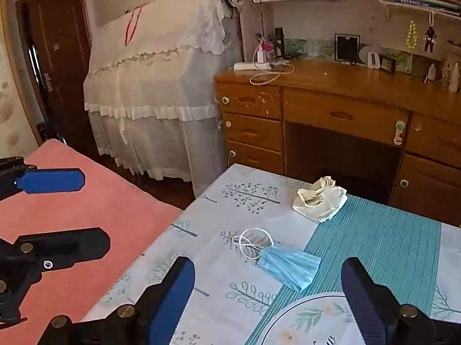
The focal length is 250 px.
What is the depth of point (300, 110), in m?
0.951
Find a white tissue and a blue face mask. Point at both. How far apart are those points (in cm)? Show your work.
White tissue: pixel (317, 203), depth ≈ 42.2 cm
Blue face mask: pixel (292, 266), depth ≈ 36.1 cm
Offset in the image plane ≈ 10.2 cm
Depth offset = 42.2 - 36.1 = 6.1 cm
Straight-line distance = √(offset in the image plane² + depth offset²) = √(10.2² + 6.1²) = 11.9 cm
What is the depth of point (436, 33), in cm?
81.4
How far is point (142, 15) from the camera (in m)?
1.200
